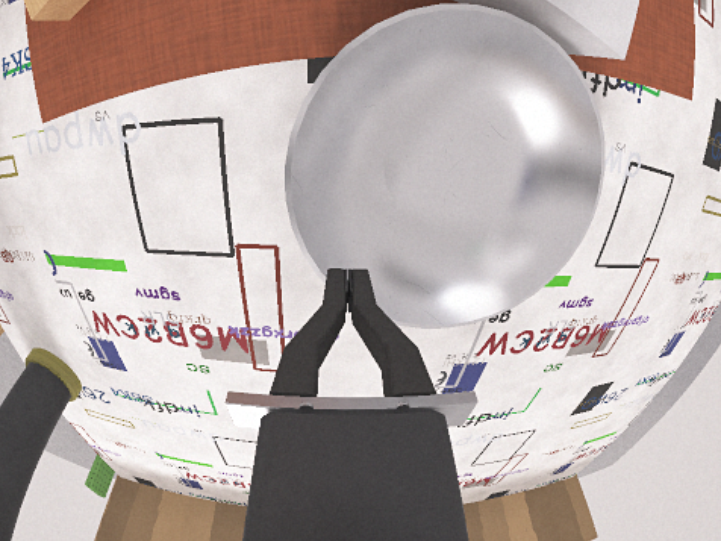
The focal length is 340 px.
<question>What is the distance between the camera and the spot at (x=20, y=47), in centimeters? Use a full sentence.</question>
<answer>From where the picture was taken, the spot at (x=20, y=47) is about 11.7 cm away.</answer>
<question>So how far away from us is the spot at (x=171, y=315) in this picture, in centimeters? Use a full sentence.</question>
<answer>From the lens, the spot at (x=171, y=315) is about 26.1 cm away.</answer>
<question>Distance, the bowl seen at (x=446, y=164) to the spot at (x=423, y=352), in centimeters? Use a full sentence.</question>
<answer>The segment joining the bowl seen at (x=446, y=164) and the spot at (x=423, y=352) has a length of 17.0 cm.</answer>
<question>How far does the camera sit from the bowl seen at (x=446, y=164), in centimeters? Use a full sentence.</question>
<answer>The range from the camera to the bowl seen at (x=446, y=164) is 19.9 cm.</answer>
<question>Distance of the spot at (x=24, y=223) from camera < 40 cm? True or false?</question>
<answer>True</answer>
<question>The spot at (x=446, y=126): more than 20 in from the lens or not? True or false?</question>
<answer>False</answer>
